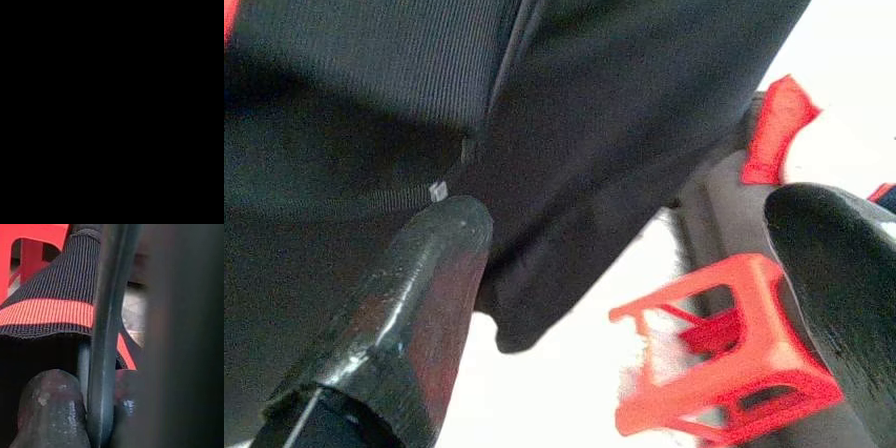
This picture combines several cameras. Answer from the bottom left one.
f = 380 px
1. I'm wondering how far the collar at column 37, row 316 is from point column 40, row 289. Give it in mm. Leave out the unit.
17
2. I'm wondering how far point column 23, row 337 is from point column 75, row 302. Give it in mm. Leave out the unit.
22
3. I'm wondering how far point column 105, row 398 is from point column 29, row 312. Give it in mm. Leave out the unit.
45
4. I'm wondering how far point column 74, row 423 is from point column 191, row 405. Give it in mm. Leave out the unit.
22
